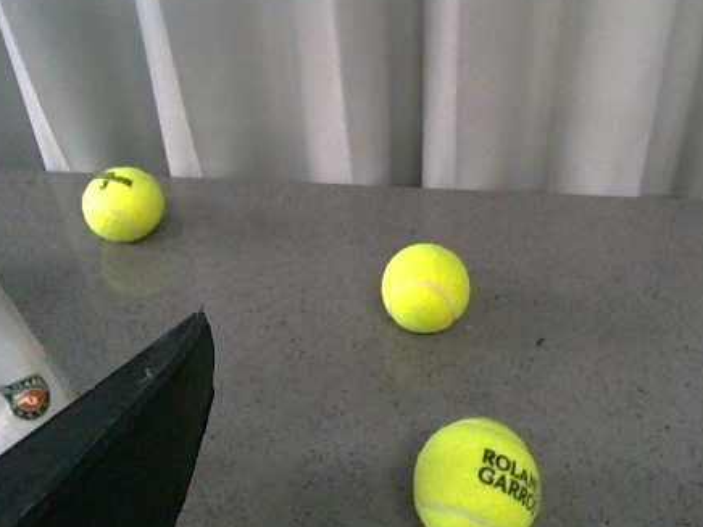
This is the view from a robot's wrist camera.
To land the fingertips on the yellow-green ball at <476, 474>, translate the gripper 2.1 centimetres right, 21.6 centimetres down and 13.3 centimetres forward.
